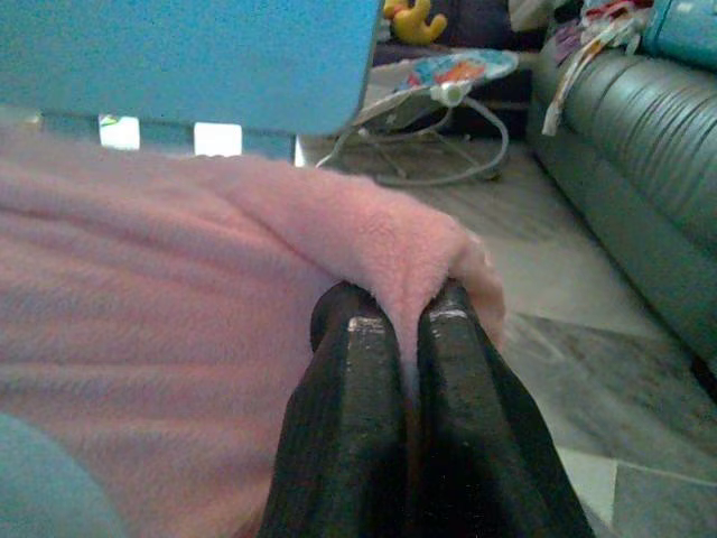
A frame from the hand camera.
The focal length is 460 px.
Prompt: I'm wondering how far the spot at 113,62 is from the spot at 138,216. [cm] No need to be exact.
Response: Around 31 centimeters.

Prompt: Which would the camera see as farther away: the spot at 267,376 or the spot at 671,159?
Response: Farther: the spot at 671,159

Prompt: Please tell me whether the spot at 138,216 or the spot at 104,490 is farther from the camera.
Response: The more distant is the spot at 138,216.

Prompt: What is the Euclidean distance between the spot at 643,139 and the spot at 428,305? [cm] No need to be exact.
Response: Looks like 92 centimeters.

Prompt: Is the gap between the camera and the spot at 113,62 smaller than 21 centimeters? Write 1 for yes and 0 for no.
Response: 0

Prompt: Distance of the spot at 428,305 from the lens? [cm] No need to be exact.
Response: Maybe 7 centimeters.

